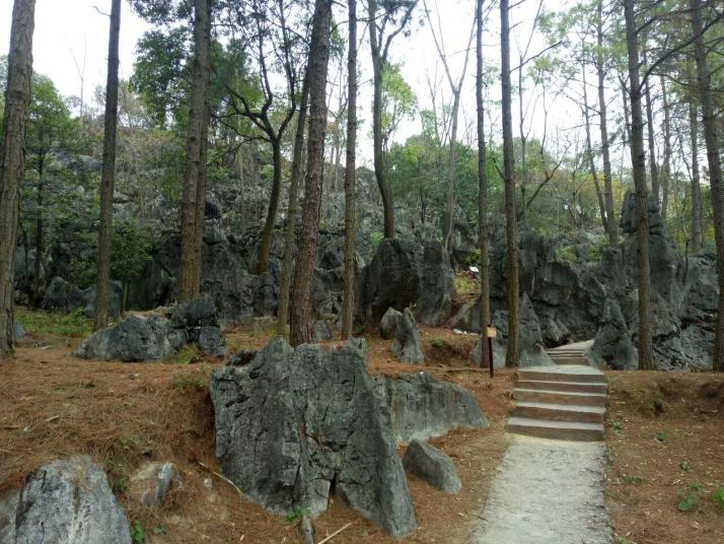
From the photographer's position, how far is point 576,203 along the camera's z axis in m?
43.1

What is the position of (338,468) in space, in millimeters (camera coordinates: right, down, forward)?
(-257, 2117, 5059)

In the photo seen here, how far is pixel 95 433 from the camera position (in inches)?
152

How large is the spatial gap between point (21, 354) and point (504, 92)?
35.8ft

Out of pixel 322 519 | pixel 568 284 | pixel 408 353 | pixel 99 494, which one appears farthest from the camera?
pixel 568 284

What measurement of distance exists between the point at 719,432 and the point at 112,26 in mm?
14570

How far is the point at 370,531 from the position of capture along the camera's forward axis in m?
4.61

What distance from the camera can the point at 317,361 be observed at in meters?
5.38

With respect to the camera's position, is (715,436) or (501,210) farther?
(501,210)

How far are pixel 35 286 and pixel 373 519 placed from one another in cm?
2148

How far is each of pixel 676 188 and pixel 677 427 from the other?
3169 cm

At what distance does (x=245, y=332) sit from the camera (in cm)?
1666

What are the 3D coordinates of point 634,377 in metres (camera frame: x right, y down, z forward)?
(5.51, 2.12, 9.48)

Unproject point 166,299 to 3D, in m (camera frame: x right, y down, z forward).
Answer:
(-8.95, 1.28, 21.50)

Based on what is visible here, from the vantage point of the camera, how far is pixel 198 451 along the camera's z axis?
4762mm

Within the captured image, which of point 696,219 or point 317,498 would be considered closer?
point 317,498

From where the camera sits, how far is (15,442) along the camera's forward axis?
3551 millimetres

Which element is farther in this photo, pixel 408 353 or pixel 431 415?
pixel 408 353

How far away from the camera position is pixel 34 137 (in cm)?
1867

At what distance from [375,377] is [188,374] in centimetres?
266

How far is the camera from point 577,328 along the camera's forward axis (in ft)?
54.5

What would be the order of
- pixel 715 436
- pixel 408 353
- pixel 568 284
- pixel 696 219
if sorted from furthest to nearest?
1. pixel 696 219
2. pixel 568 284
3. pixel 408 353
4. pixel 715 436

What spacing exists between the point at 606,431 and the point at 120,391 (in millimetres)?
7359
